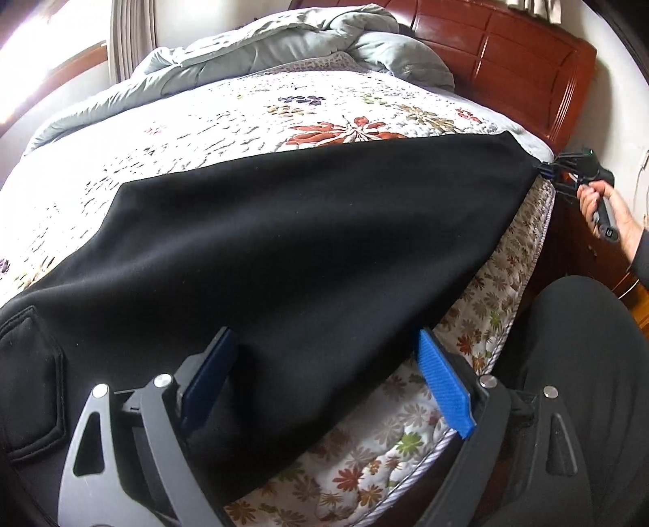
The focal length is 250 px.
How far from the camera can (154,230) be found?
142 mm

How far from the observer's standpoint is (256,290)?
0.127 m

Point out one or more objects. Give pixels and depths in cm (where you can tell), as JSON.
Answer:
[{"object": "red wooden headboard", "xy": [507, 49]}, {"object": "floral quilt", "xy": [227, 122], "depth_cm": 30.6}, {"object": "grey duvet", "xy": [260, 49]}]

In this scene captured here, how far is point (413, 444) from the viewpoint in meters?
0.096

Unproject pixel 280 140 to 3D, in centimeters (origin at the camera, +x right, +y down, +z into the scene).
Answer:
(-5.2, -14.5, 25.6)

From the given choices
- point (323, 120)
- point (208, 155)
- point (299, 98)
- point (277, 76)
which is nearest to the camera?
point (208, 155)

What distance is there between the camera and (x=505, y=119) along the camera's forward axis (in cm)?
57.5

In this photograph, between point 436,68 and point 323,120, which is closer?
point 323,120

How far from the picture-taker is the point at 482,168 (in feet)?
0.806

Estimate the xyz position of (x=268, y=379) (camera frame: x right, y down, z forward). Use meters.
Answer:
(-0.026, 0.052, 0.104)

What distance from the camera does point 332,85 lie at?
1.555 ft

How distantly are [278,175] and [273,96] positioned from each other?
0.360 m

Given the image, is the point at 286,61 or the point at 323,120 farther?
the point at 286,61

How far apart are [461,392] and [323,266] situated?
0.319 feet

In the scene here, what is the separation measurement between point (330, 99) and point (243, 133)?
21.9 cm

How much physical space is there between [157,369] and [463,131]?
52.6 centimetres

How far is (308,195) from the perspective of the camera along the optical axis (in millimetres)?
173

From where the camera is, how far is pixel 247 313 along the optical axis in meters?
0.122
